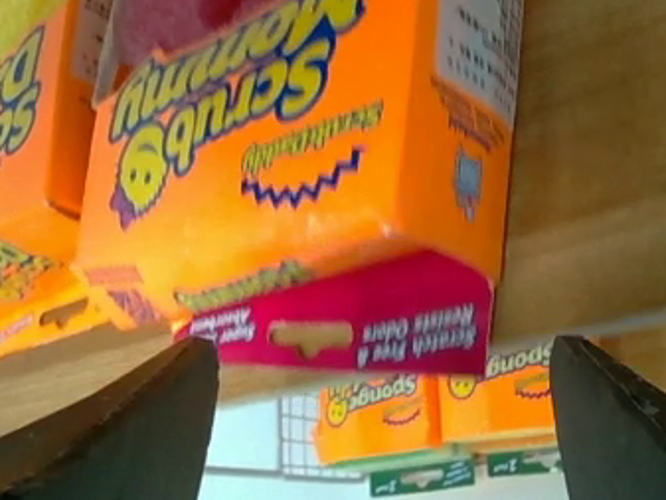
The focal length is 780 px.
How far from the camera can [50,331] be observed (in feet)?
0.846

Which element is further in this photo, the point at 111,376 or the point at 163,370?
the point at 111,376

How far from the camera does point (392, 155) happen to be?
5.28 inches

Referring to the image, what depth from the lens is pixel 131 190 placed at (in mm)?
182

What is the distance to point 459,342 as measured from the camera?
155 millimetres

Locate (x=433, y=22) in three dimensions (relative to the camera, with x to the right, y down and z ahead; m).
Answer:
(0.019, -0.042, 0.141)

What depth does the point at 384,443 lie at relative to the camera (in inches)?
15.28

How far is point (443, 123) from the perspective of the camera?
0.465 feet

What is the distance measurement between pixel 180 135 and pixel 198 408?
0.065 m

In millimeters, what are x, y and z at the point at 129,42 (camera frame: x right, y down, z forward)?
(-51, -52, 199)

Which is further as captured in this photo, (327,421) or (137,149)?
(327,421)

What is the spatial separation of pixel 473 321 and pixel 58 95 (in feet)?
0.424

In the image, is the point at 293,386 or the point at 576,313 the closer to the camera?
the point at 576,313

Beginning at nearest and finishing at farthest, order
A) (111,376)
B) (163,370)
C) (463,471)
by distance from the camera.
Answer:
(163,370) → (111,376) → (463,471)

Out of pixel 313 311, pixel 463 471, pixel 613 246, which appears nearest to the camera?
pixel 613 246

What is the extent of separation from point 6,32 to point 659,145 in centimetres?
19.9

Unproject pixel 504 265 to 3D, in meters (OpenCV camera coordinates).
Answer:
(0.036, 0.003, 0.159)

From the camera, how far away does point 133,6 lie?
0.202 meters

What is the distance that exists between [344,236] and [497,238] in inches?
1.35

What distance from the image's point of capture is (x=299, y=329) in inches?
6.81

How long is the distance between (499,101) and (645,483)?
8.8 centimetres

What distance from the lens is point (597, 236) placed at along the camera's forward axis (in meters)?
0.148

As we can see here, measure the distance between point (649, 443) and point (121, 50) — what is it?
0.160m
